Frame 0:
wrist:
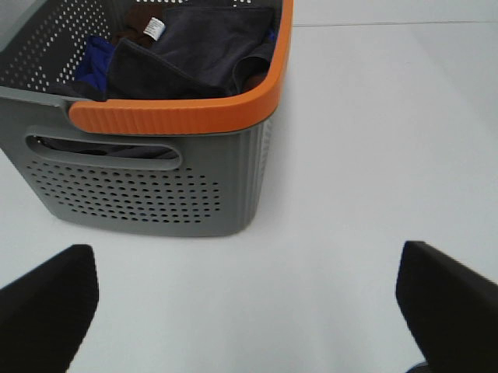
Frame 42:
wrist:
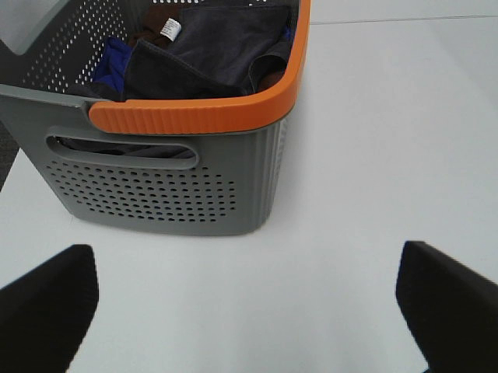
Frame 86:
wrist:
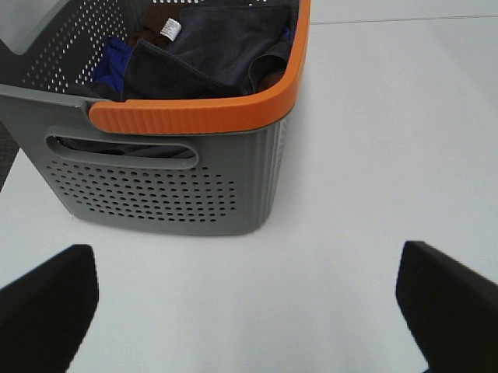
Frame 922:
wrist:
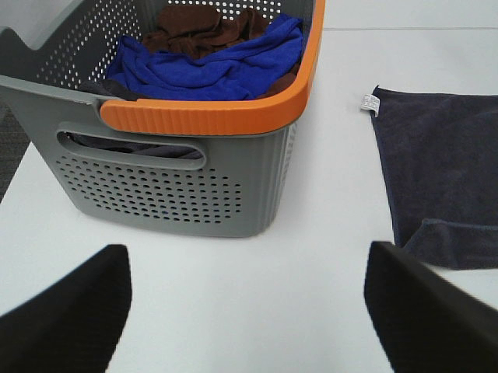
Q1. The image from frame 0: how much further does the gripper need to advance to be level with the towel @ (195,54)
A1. roughly 17.1 inches

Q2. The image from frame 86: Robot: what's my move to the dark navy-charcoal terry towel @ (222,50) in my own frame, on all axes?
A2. left by 1.1 inches, up by 1.5 inches, forward by 17.3 inches

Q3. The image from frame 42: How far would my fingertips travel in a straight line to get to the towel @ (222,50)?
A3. roughly 17.4 inches

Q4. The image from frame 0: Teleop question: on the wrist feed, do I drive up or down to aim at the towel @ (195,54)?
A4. up

